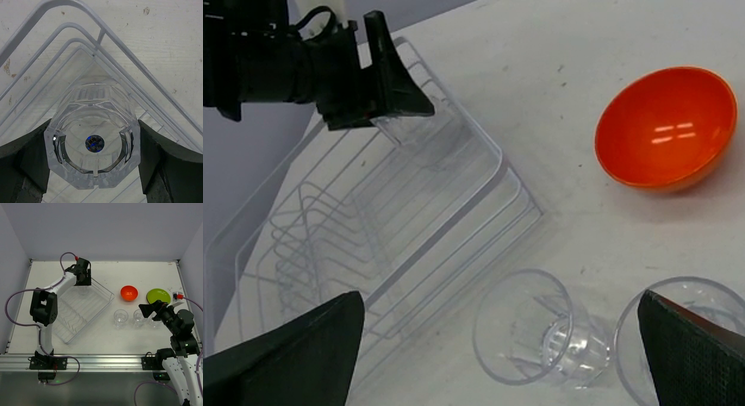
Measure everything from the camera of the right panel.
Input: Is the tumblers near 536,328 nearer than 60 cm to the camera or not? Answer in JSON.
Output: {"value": true}
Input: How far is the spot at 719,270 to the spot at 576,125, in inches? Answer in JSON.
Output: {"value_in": 8.7}
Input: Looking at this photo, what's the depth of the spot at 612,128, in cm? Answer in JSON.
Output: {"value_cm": 40.6}
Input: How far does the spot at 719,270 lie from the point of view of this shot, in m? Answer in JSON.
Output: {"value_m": 0.343}
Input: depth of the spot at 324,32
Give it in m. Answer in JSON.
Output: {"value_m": 0.461}
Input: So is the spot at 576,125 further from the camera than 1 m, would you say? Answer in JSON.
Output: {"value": false}
